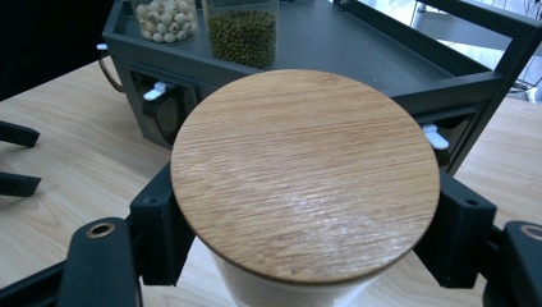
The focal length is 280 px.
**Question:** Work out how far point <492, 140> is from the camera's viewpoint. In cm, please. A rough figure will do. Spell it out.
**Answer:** thirty-five centimetres

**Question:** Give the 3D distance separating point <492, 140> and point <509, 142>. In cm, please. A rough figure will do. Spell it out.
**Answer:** two centimetres

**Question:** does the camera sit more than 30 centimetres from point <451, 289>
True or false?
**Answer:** false

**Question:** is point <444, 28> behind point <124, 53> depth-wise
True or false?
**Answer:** true

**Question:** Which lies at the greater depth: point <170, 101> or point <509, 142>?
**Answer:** point <509, 142>

